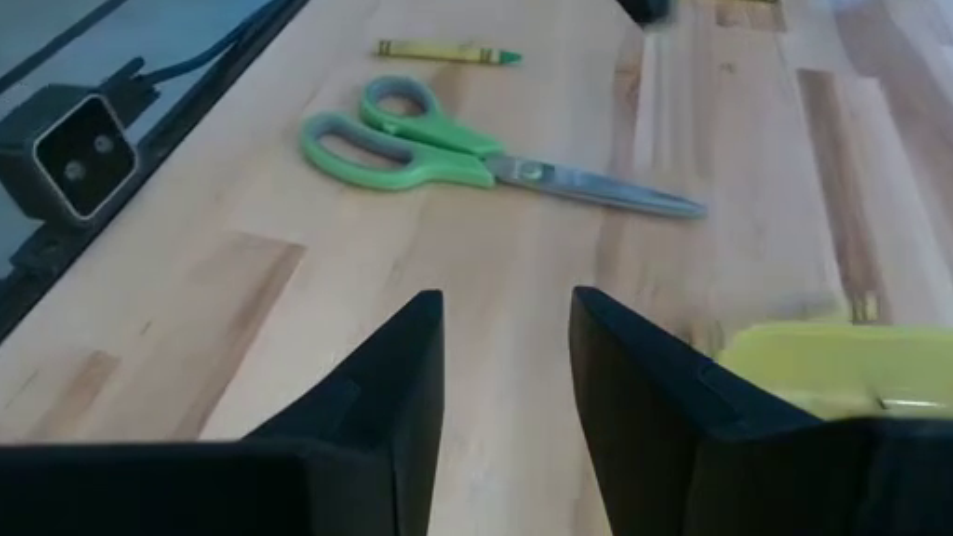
> 9 cm forward along the gripper axis — would that still leave it short of the scissors at <473, 155>?
Yes
